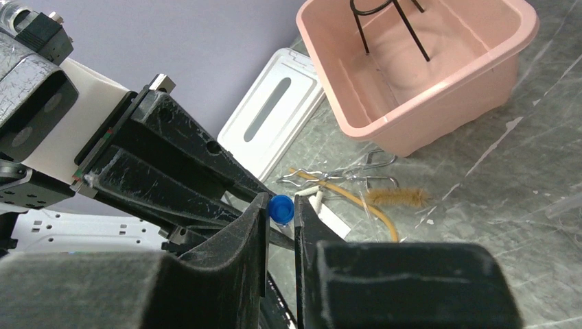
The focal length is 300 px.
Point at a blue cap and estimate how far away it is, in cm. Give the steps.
Location: (281, 202)
Edges: (281, 195), (281, 223)
Apparent size = 223 - 195 = 28 px
Physical size ≈ 1.3 cm
Depth = focal length * physical size / apparent size = 300 * 1.3 / 28 = 13.9 cm
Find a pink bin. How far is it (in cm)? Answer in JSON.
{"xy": [421, 102], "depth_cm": 30.7}
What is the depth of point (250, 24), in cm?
67.0
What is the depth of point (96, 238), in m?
0.43
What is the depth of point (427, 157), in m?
0.43
